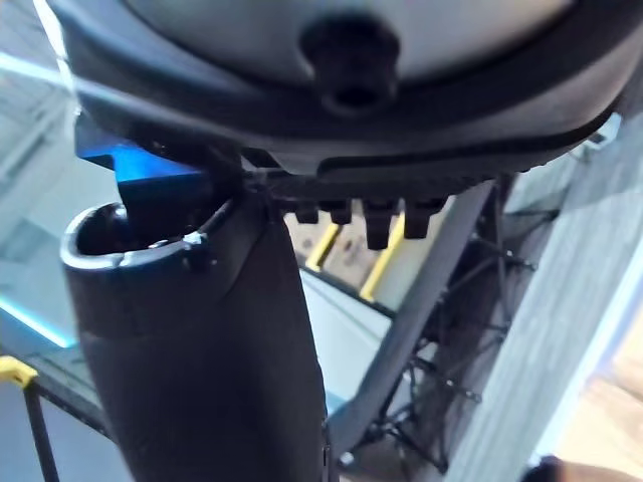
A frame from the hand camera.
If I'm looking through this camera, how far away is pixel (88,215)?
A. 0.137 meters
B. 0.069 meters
B
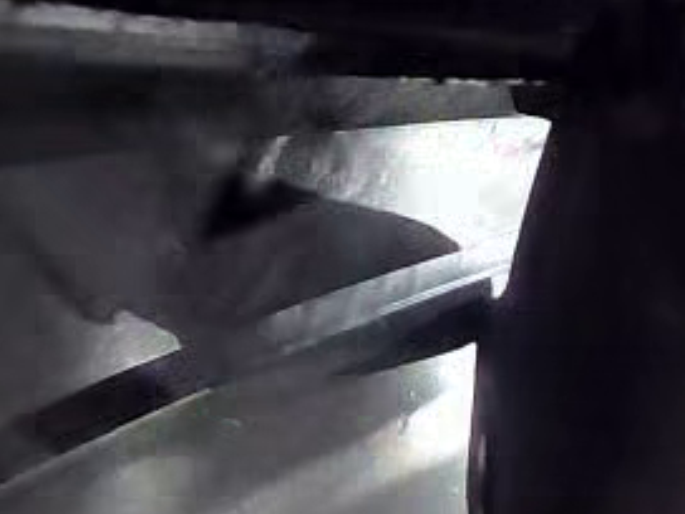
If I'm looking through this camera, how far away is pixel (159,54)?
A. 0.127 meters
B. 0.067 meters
B
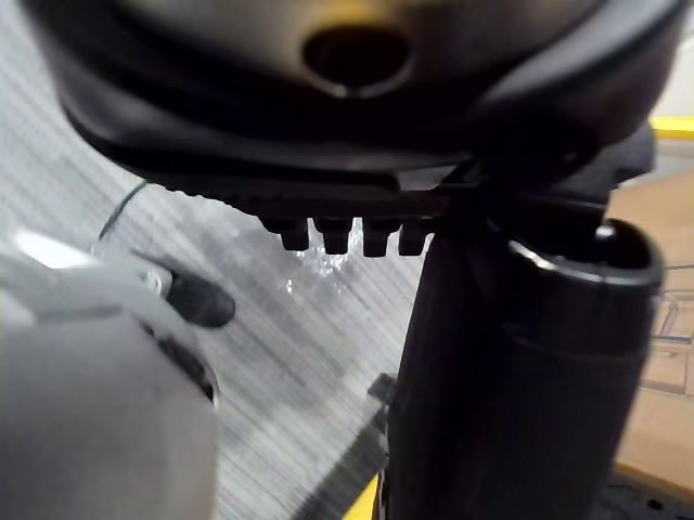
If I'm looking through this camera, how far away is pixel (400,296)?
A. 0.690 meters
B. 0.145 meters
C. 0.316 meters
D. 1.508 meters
A
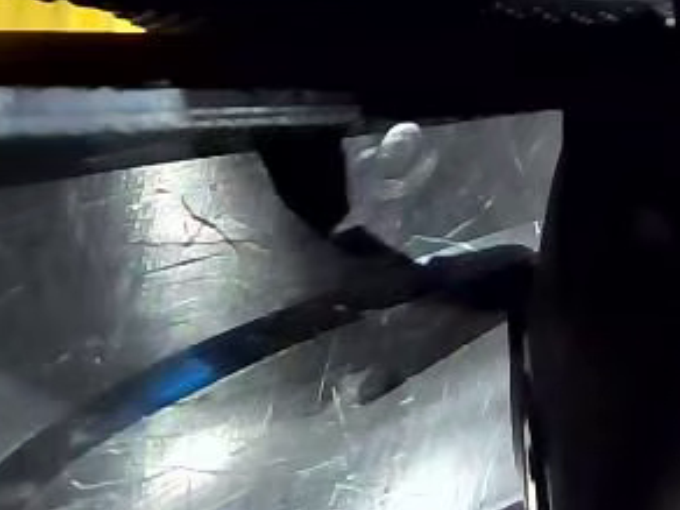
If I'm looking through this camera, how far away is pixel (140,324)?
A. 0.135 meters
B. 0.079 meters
B
